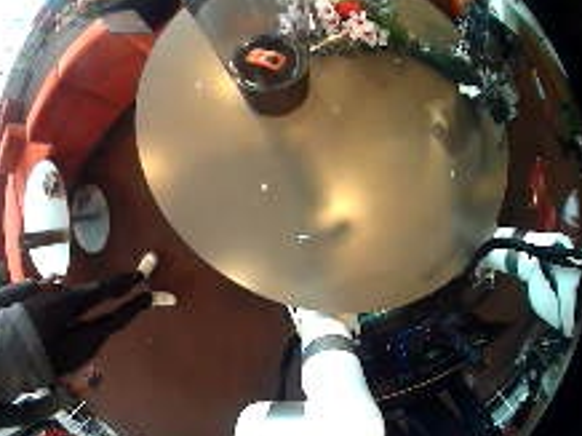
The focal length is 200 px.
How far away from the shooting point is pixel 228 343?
1.179m

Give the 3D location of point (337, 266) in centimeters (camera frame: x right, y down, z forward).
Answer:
(8.3, 8.3, 34.7)

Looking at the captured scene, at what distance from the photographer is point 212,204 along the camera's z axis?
0.343 meters

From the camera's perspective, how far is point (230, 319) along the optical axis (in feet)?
3.832

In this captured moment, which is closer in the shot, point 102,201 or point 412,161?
point 412,161

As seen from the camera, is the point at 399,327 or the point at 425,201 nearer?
the point at 425,201

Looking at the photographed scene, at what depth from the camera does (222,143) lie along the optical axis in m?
0.336

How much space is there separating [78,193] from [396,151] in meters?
2.114

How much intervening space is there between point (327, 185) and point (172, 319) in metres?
1.463

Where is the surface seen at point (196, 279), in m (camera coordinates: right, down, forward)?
(-0.597, 0.405, 1.156)

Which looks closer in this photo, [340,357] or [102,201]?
[340,357]

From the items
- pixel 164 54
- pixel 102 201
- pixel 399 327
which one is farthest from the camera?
pixel 102 201

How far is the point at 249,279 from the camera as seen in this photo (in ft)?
1.152

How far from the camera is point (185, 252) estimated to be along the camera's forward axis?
3.767 ft

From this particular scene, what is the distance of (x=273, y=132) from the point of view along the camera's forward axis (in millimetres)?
334

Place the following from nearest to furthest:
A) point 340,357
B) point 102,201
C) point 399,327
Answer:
point 340,357 → point 399,327 → point 102,201

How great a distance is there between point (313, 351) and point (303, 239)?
185 mm

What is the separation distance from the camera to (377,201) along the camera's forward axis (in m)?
0.339

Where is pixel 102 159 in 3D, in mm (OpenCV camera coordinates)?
(-1478, -498, 1112)

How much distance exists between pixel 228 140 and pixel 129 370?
2.365 meters

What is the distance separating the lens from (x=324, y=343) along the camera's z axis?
29.2cm

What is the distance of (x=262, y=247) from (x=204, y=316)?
1152 millimetres

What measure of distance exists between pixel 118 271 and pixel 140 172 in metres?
0.823
